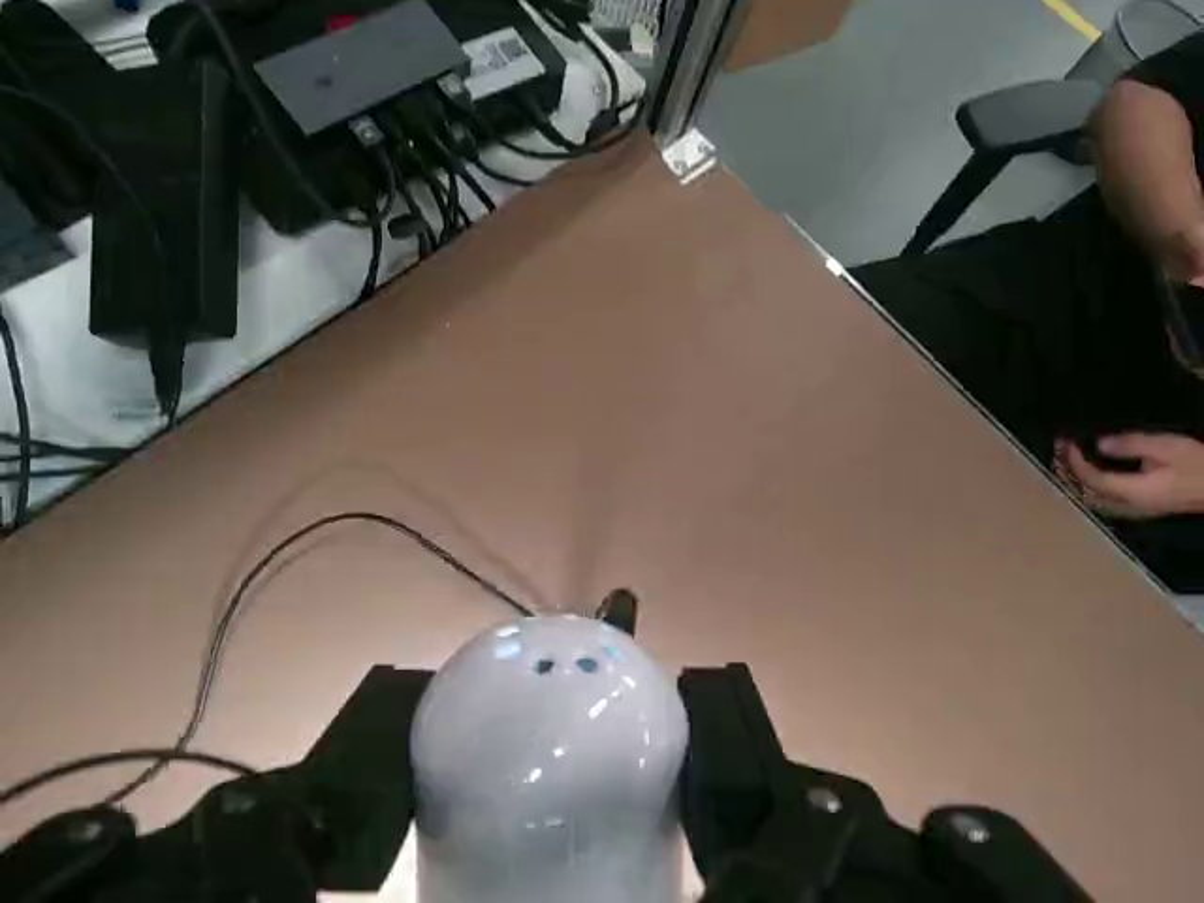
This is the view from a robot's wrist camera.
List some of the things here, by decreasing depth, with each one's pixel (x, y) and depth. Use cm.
1. office chair: [1003, 125]; 79.5 cm
2. black power adapter: [44, 55]; 55.8 cm
3. black power adapter: [166, 241]; 46.2 cm

